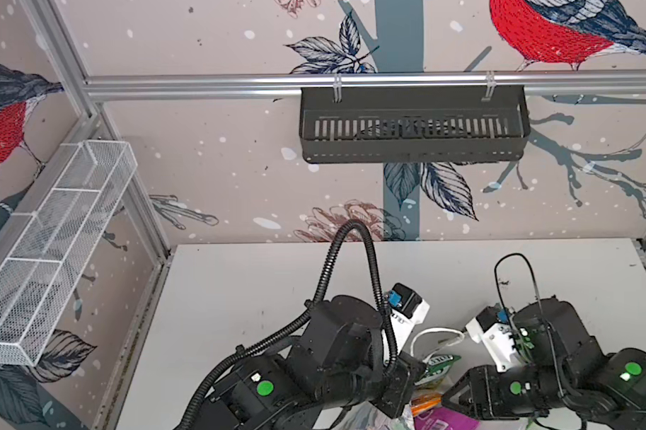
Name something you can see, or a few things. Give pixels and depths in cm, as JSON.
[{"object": "black wire basket", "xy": [350, 129], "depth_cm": 95.2}]
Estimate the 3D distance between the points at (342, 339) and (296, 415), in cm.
8.3
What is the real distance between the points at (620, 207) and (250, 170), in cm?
85.0
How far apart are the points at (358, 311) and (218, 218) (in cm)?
80.8
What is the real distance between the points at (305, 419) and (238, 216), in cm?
82.2
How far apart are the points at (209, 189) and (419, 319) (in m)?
0.748
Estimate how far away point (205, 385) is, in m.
0.480
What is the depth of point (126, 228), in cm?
115.7
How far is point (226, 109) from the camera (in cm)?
101.9
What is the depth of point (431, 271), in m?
1.244
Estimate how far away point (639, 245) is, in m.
1.259
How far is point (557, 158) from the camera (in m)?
1.103
